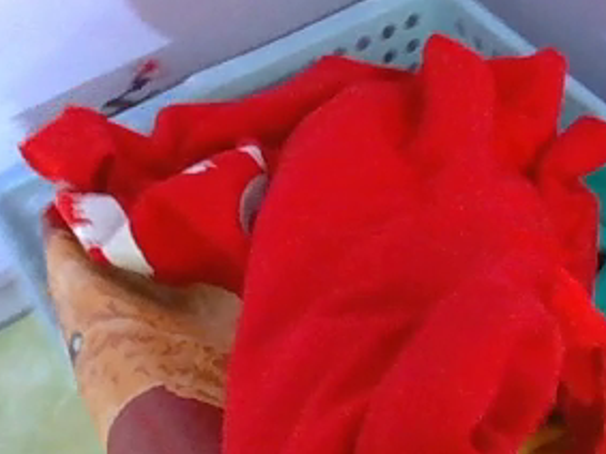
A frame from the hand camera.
[request] How far back from the lens is the spot at 54,405?
[reply] approx. 393 mm
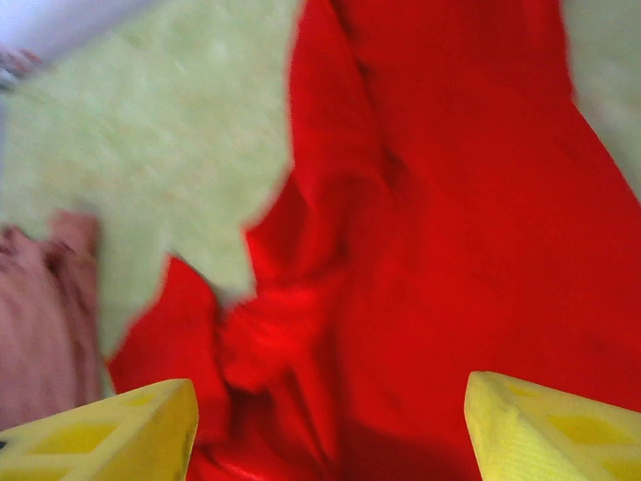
[request] How far back from the lens is the spot at 183,64?
[reply] approx. 365 mm
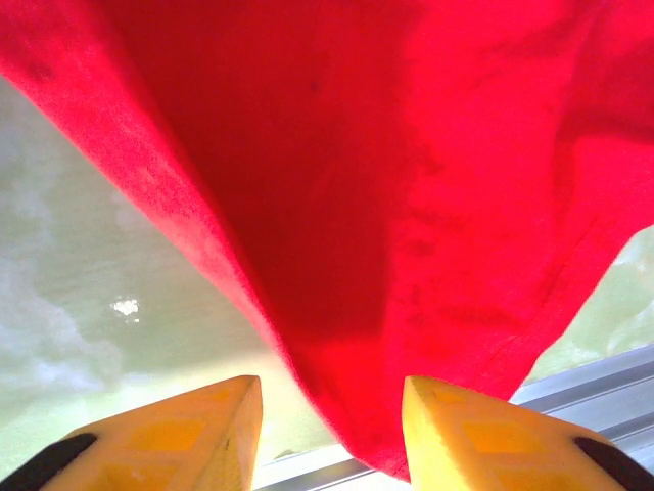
[request] How far back from the lens is the spot at 560,117?
[reply] approx. 126 mm
